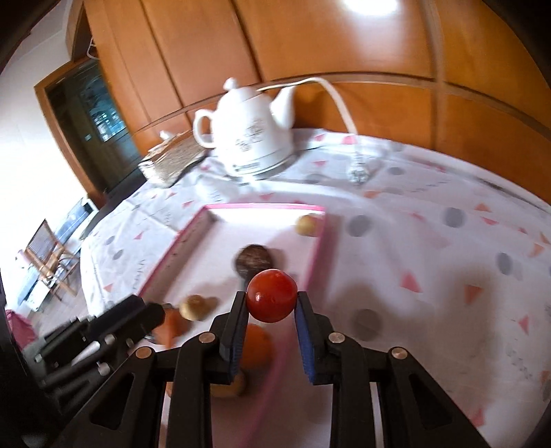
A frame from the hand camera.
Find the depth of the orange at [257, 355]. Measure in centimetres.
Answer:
~14.4 centimetres
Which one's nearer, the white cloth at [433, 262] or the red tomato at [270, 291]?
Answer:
the red tomato
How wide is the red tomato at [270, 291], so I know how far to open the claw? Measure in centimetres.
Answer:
~2.7 centimetres
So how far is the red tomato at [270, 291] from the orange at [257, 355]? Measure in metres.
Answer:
~0.071 metres
